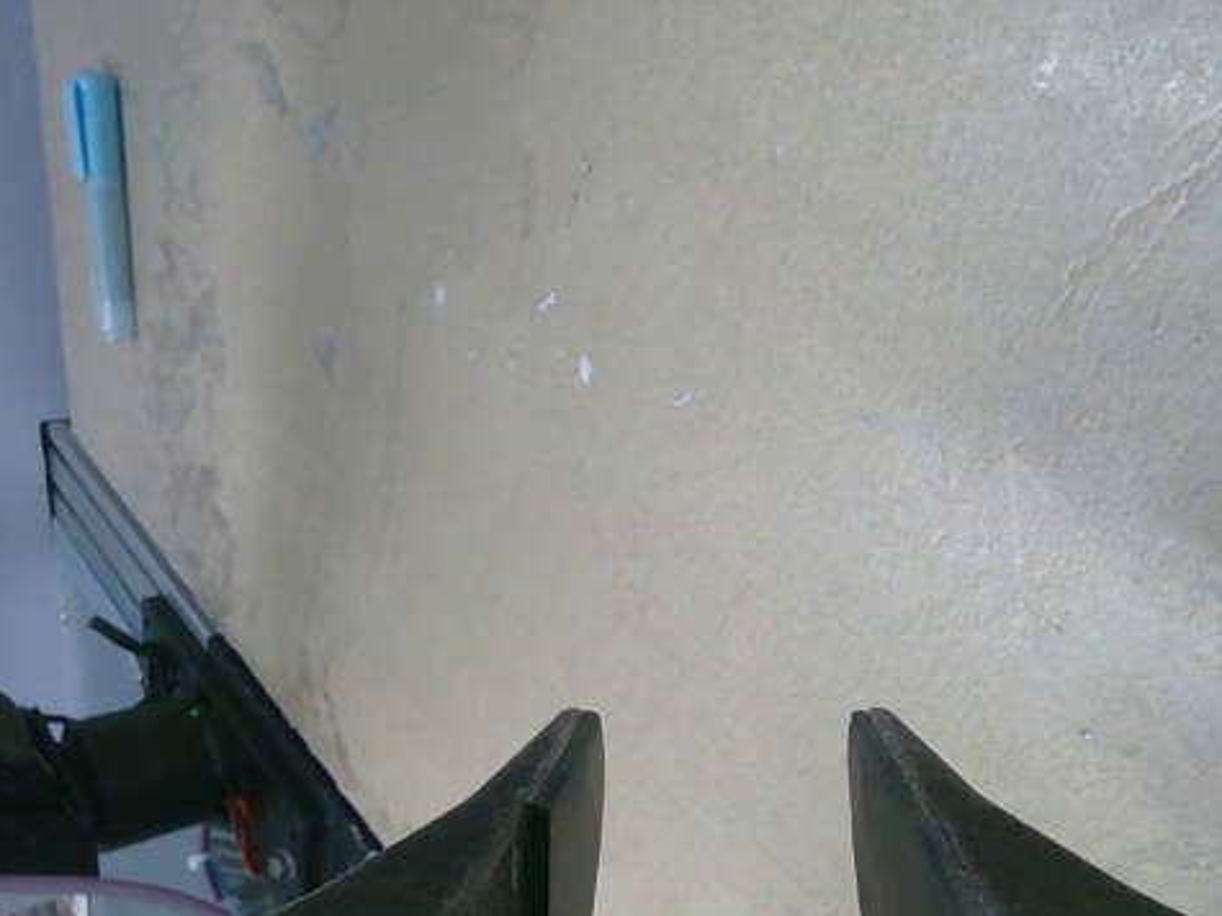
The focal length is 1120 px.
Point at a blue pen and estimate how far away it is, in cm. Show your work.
Pixel: (91, 93)
Opposite edges: (89, 70), (112, 339)
Apparent span = √((112 - 89)² + (339 - 70)²) = 270 px
Actual span ≈ 11.7 cm
Depth = focal length × actual span / apparent span = 1120 × 11.7 / 270 = 48.5 cm
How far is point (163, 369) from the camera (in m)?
0.514
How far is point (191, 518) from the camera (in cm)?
53.1
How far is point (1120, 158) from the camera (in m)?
0.168
